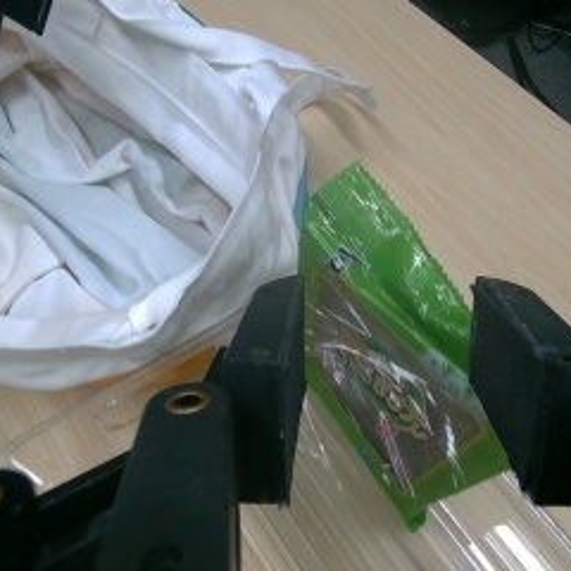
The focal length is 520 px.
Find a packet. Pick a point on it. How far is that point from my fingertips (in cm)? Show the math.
Where the fingertips would meet: at (385, 315), depth ≈ 11.2 cm
Packet: at (377, 358), depth ≈ 19.0 cm
Ahead = object depth - fingertip depth = 19.0 - 11.2 = 7.8 cm
Right of the fingertips ≈ 0.3 cm
Down from the fingertips ≈ 2.0 cm
Total distance = sqrt(ahead^2 + right^2 + down^2) = sqrt(7.8^2 + 0.3^2 + 2.0^2) = 8.1 cm
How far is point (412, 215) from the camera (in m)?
0.376
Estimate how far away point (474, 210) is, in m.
0.388
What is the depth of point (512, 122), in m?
0.449
